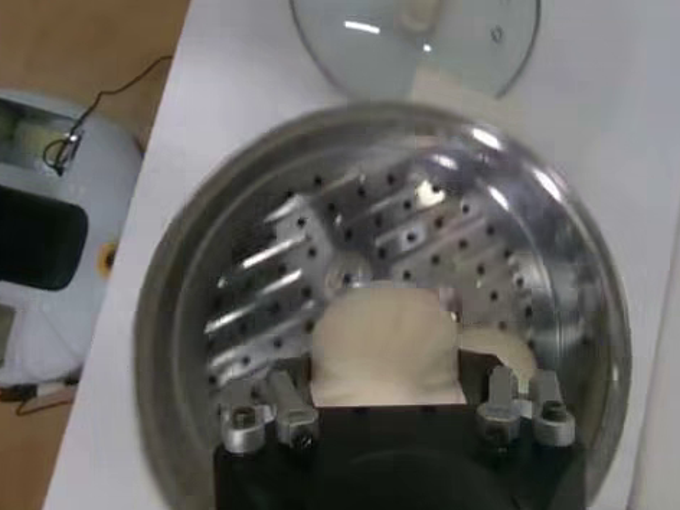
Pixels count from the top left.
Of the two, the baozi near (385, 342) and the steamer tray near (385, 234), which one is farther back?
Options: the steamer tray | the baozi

the steamer tray

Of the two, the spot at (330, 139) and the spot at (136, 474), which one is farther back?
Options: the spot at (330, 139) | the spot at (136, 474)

the spot at (136, 474)

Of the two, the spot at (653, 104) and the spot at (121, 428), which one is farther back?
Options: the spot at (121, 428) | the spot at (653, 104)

the spot at (653, 104)

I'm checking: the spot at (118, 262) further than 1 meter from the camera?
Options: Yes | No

No

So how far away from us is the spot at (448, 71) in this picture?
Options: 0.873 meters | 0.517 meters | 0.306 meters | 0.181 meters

0.517 meters

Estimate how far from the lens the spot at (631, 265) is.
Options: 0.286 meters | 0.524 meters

0.524 meters

